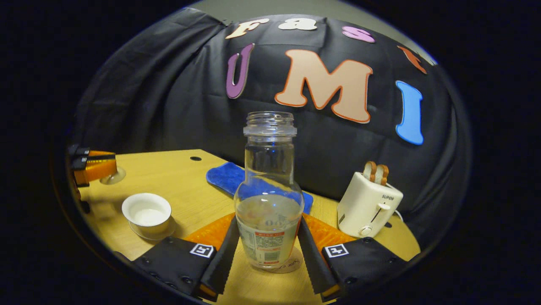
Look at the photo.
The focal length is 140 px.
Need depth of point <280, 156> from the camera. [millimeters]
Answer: 97
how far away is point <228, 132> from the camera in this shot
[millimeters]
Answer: 655
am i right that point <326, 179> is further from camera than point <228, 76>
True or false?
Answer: false
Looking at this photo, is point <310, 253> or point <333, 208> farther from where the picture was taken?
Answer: point <333, 208>
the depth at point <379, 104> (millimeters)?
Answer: 350
